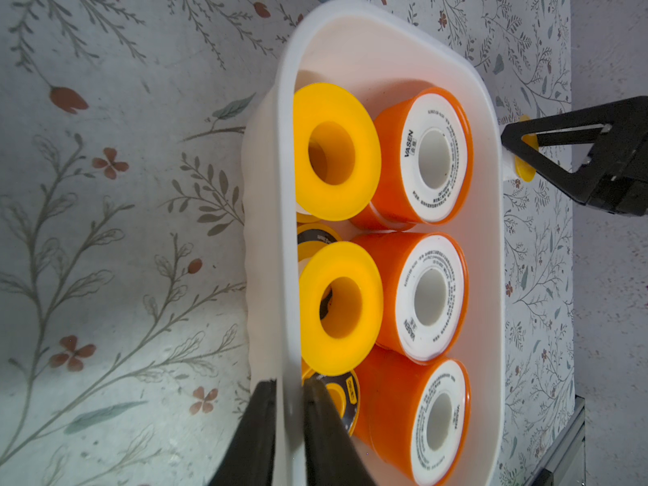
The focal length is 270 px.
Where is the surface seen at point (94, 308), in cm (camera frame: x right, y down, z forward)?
(-9.7, 2.6, 10.6)

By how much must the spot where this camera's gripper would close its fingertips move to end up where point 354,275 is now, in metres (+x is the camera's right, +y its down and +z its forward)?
(0.023, -0.036, 0.033)

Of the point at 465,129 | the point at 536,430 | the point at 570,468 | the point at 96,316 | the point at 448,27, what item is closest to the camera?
the point at 96,316

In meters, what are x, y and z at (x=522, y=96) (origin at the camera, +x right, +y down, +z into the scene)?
(0.252, -0.176, 0.376)

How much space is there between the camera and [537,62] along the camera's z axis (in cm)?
40.4

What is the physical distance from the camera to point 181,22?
12.3 cm

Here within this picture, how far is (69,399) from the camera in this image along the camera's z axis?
3.99 inches

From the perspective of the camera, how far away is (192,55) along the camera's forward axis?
0.127 meters

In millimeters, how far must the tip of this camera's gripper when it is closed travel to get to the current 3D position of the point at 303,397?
19

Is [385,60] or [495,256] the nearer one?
[385,60]

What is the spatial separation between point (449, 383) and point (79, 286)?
0.617 ft

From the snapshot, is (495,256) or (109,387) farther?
(495,256)

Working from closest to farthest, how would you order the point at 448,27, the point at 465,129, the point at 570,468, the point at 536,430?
the point at 465,129 < the point at 448,27 < the point at 536,430 < the point at 570,468

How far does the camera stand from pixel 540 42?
0.408 m

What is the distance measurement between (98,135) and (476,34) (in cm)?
35.4

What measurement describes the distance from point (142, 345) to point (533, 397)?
1.711 feet

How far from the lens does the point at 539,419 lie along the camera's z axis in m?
0.449

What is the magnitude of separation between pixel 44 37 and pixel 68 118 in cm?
2.8

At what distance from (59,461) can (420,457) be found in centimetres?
16.1

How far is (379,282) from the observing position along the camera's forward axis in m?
0.138

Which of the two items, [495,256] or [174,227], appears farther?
[495,256]

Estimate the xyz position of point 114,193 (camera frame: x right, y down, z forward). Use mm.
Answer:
(-91, -20, 109)

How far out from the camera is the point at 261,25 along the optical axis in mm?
149

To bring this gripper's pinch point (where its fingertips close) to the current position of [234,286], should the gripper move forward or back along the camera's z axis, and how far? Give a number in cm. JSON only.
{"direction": "forward", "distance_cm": 4.8}

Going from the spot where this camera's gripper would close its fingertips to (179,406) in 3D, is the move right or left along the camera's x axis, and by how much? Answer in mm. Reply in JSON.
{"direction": "left", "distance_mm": 61}

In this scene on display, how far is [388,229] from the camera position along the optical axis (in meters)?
0.167

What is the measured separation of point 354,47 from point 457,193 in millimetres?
96
